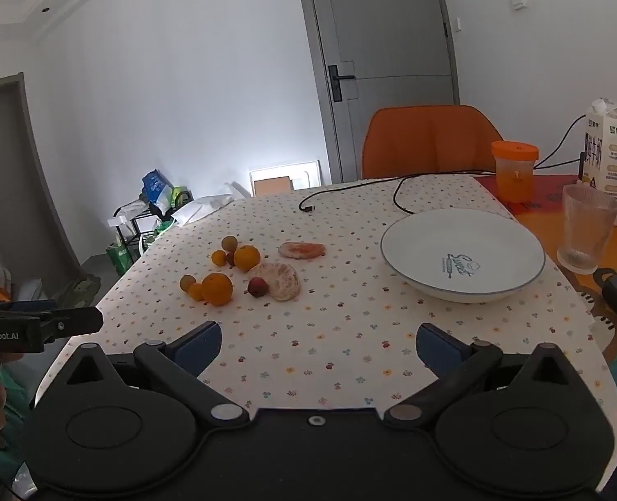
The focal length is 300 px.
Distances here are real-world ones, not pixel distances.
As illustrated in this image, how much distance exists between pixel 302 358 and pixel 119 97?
7.775 ft

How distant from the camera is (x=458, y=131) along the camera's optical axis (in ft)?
2.724

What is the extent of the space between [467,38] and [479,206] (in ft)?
4.686

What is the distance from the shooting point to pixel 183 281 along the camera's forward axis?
16.39 inches

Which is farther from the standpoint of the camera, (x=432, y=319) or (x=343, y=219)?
(x=343, y=219)

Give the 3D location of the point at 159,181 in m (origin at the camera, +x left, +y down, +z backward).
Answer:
(1.054, -0.488, -1.948)

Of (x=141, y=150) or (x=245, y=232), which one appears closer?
(x=245, y=232)

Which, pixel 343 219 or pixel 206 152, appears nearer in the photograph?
pixel 343 219

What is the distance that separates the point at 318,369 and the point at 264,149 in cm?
183.9

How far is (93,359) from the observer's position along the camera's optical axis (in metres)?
0.068

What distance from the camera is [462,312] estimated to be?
0.292 m

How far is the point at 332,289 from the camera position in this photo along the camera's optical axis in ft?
1.226

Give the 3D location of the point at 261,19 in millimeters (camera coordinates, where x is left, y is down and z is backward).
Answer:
(301, -1429, -1476)

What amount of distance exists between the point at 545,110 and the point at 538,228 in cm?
81.7

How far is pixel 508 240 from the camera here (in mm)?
349

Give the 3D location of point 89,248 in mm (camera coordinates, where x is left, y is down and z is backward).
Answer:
(2130, -23, -2416)

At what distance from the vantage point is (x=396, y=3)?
4.431 ft

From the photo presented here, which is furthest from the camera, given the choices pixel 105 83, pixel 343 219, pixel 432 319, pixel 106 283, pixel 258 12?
pixel 106 283

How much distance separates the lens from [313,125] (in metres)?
1.811

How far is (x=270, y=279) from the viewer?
0.392m

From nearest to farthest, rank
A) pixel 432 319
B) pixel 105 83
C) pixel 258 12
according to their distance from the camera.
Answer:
pixel 432 319, pixel 258 12, pixel 105 83

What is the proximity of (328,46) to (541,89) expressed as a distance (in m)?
1.240

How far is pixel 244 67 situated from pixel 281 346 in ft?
6.137
